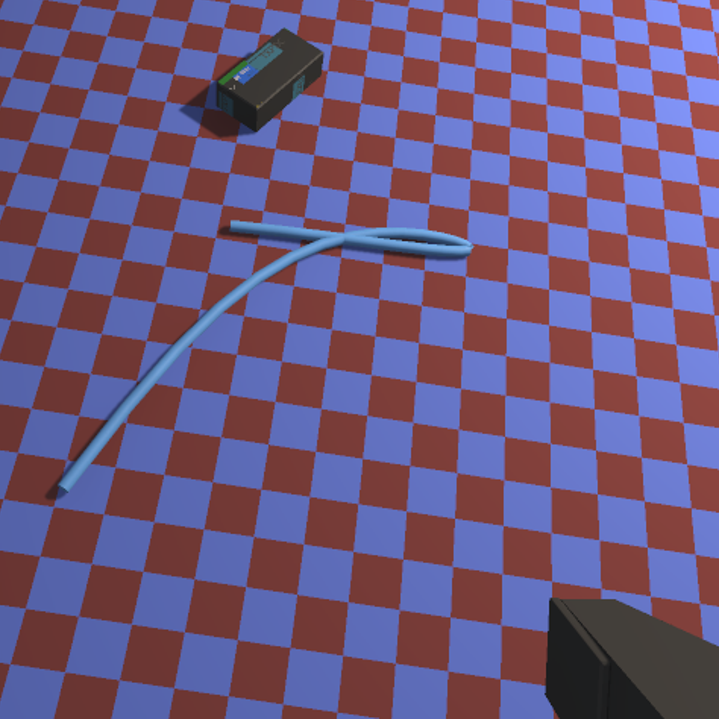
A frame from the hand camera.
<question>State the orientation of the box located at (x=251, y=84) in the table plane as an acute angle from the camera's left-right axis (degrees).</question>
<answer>54</answer>
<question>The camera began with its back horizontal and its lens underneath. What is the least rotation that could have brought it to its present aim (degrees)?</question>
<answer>29</answer>
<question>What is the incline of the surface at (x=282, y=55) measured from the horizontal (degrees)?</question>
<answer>0</answer>
